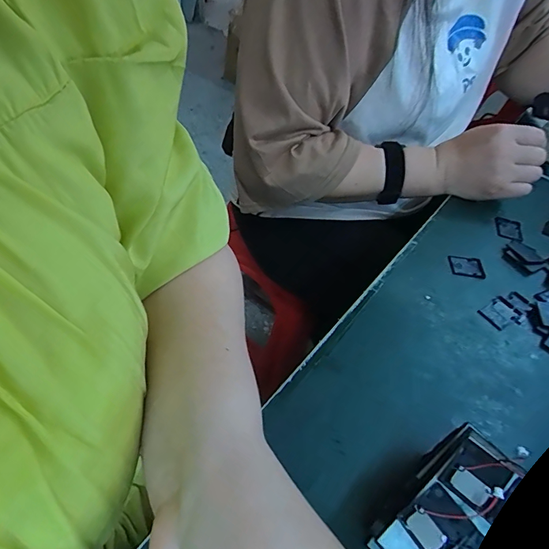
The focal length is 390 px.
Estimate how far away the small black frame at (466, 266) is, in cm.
39.1
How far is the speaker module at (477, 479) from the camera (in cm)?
21.1
